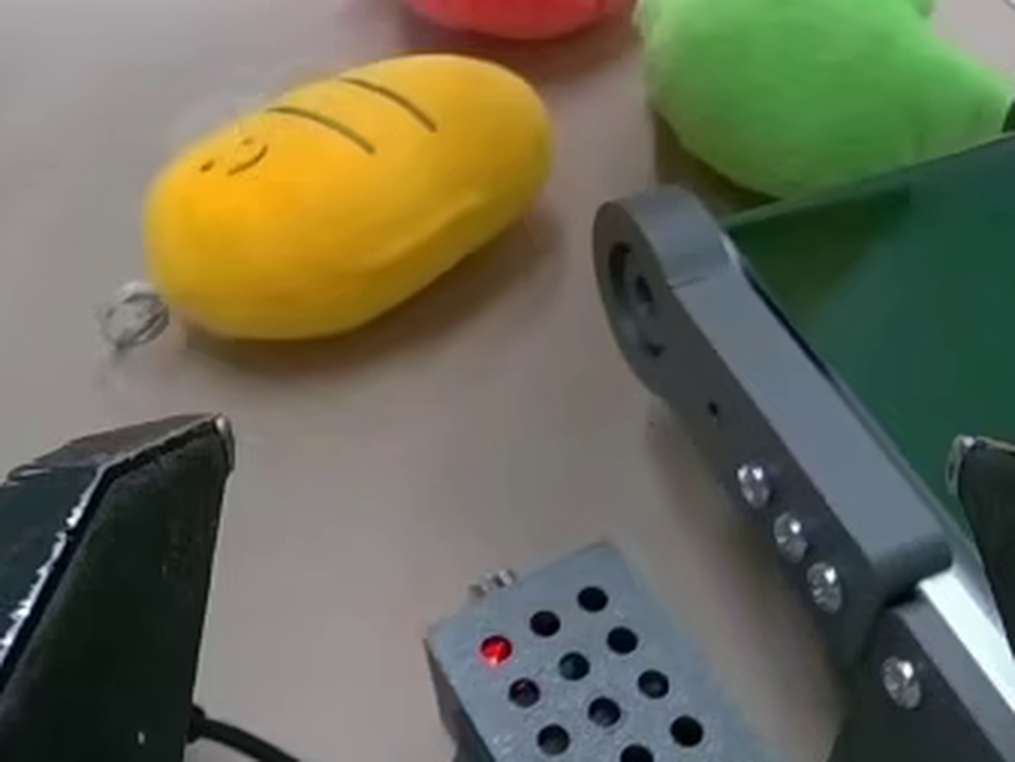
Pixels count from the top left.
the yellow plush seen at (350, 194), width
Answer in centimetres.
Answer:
about 5.9 centimetres
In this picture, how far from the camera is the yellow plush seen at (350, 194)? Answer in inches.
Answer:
about 10.5 inches
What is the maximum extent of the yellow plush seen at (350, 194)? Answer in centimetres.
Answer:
about 10.5 centimetres
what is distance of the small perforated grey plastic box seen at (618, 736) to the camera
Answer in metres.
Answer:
about 0.196 metres
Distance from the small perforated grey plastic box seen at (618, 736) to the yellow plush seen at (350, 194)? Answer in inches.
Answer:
about 5.3 inches
